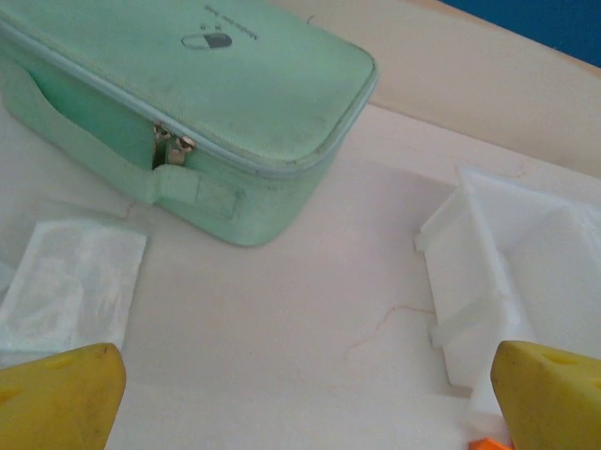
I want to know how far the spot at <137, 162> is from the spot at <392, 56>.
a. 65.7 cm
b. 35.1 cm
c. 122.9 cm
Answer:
b
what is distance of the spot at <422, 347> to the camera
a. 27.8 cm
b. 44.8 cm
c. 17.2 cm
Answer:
a
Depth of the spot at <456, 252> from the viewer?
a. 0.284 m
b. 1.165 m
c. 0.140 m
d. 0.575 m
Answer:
a
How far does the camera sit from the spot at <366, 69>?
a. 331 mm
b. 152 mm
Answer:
a
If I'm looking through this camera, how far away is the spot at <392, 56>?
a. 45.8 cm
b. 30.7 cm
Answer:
a
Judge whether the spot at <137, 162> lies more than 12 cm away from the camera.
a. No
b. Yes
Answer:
b
